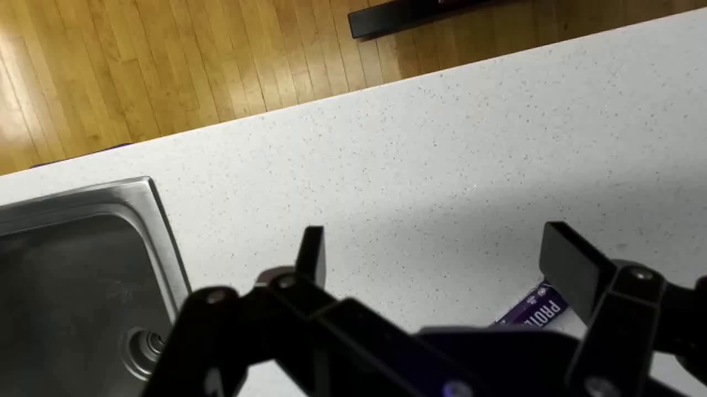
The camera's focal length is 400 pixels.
**Give me the range from the camera to the surface at (353, 343). No need to be exact.**
Roughly 3 in from the viewpoint.

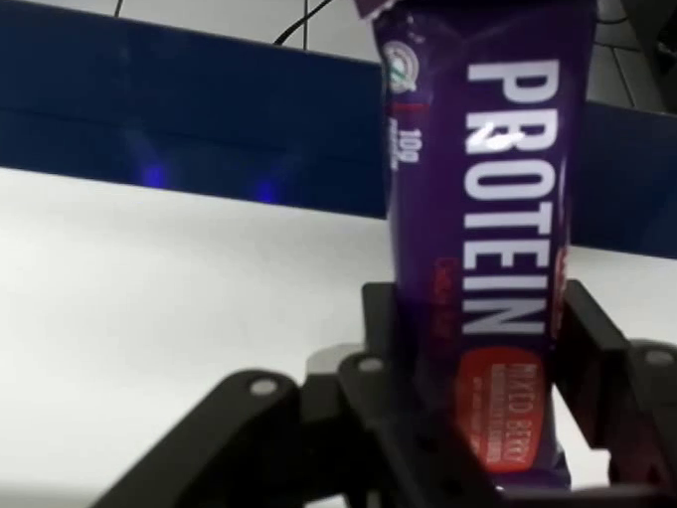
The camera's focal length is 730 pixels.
**Give me the range from the camera to the surface at (57, 186). No need to be exact.**
Roughly 8 in from the viewpoint.

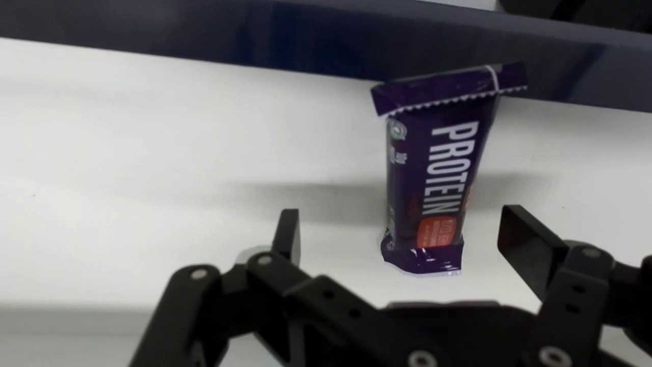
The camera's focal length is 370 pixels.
**Give me the range from the camera to the surface at (71, 250). No need to be exact.**
Roughly 9 in from the viewpoint.

